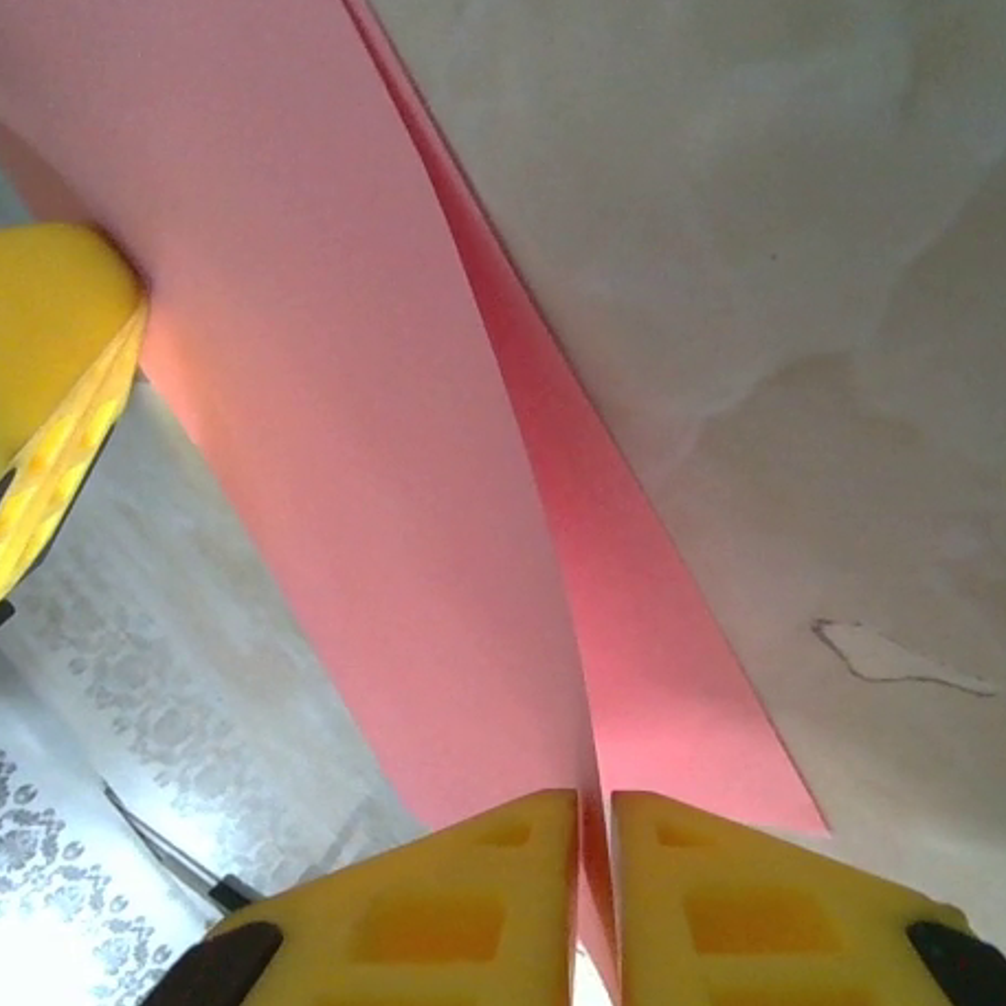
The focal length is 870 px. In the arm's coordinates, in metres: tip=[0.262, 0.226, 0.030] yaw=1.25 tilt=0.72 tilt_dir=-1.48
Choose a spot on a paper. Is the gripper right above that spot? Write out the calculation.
Paper: at (396, 475)
Spot straight below the gripper: (698, 712)
Error right in the picture: about -0.050 m
Error up in the picture: about 0.013 m
Picture right, in the arm's axes = (cos(yaw), sin(yaw)) = (cos(1.25), sin(1.25)) = (0.315, 0.949)
Picture up, in the arm's axes = (-sin(yaw), cos(yaw)) = (-0.949, 0.315)
Move = error right * picture right + error up * picture up = -0.050 * (0.315, 0.949) + 0.013 * (-0.949, 0.315) = (-0.028, -0.043) m
Target = tip + move = (0.262, 0.226) + (-0.028, -0.043) = (0.234, 0.183) m
Distance to move = sqrt((-0.028)^2 + (-0.043)^2) = 0.051 m
Lined up (within 0.02 m)? 0.051 >= 0.02, so no
